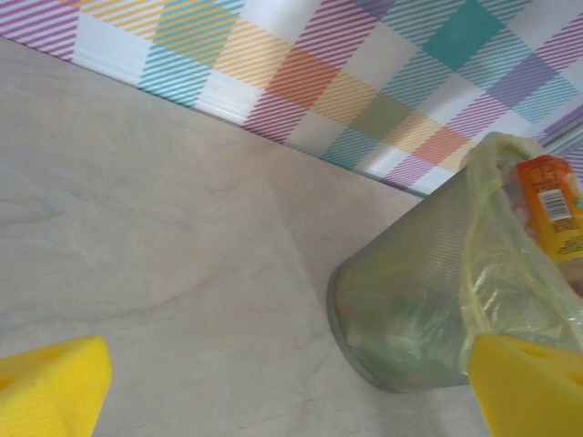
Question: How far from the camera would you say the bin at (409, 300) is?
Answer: ~40.0 cm.

